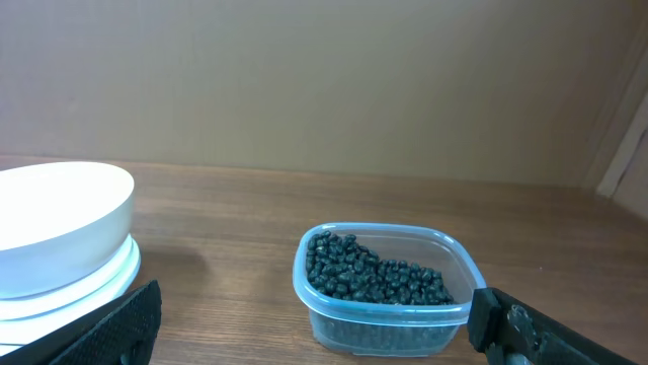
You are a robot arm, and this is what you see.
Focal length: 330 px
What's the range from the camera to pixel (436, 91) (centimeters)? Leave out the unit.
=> 57.4
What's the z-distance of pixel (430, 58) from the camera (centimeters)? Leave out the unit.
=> 55.0
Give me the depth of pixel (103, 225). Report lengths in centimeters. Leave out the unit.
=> 28.3
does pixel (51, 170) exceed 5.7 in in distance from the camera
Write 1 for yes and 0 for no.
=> 1
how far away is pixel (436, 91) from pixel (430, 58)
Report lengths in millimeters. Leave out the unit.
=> 58
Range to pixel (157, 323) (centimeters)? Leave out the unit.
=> 9.5
